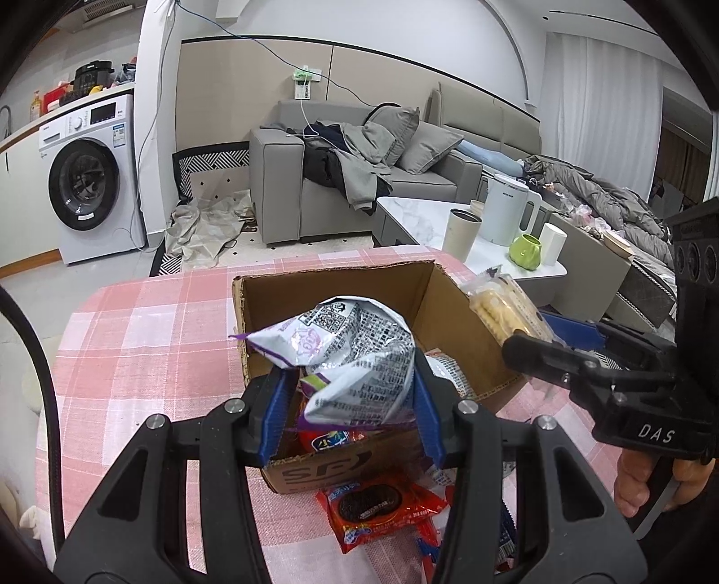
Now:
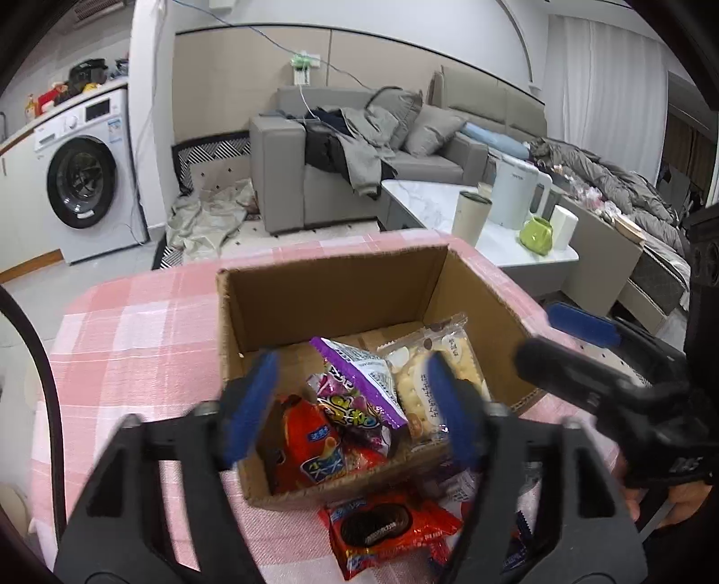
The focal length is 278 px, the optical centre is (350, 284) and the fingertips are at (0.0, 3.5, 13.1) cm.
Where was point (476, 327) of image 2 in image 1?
[455, 331]
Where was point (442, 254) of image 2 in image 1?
[429, 268]
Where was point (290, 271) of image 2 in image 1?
[297, 279]
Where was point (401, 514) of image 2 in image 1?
[391, 493]
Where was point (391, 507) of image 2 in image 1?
[383, 488]
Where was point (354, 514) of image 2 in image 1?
[350, 493]
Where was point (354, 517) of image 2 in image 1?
[350, 496]
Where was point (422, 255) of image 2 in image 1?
[412, 269]
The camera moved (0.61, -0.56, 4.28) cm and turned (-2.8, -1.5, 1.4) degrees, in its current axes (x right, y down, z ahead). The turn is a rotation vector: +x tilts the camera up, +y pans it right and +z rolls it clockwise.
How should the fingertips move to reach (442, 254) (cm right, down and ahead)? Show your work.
Match in image 1: (429, 268)
Lens distortion: small
Without the rotation = (429, 268) rotated by (2.8, 1.5, -1.4) degrees = (437, 252)
Shift in x = 437 - 442 = -5 px, too small to triangulate
Depth ≈ 30.5 cm
Right of the camera ≈ 10.6 cm
Down from the camera ≈ -3.4 cm
From the fingertips = (right, down, depth) - fingertips = (10.6, -3.4, 30.5) - (0.0, 3.5, 13.1) = (10.6, -6.9, 17.4) cm
Would the fingertips close on that exact spot? no
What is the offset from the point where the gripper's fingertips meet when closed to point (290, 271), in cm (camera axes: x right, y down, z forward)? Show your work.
Match in image 1: (297, 279)
Lens distortion: small
Without the rotation = (297, 279) rotated by (2.8, 1.5, -1.4) degrees = (304, 267)
Shift in x = 304 - 290 = 14 px
Pixels from centre = 304 - 350 = -46 px
Depth = (focal length × move right - pixels from centre × move ahead) / shift = (278 × 0.61 - (-46) × 4.28) / 14 = (169.58 - (-196.88)) / 14 = 366.46 / 14 = 26.2 cm
Right of the camera = (x - centre x) × depth / focal length = (290 - 350) × 26.2 / 278 = -5.7 cm
Down from the camera = (y - centre y) × depth / focal length = (271 - 284) × 26.2 / 278 = -1.2 cm
From the fingertips = (right, down, depth) - fingertips = (-5.7, -1.2, 26.2) - (0.0, 3.5, 13.1) = (-5.7, -4.7, 13.1) cm
Would the fingertips close on that exact spot? no
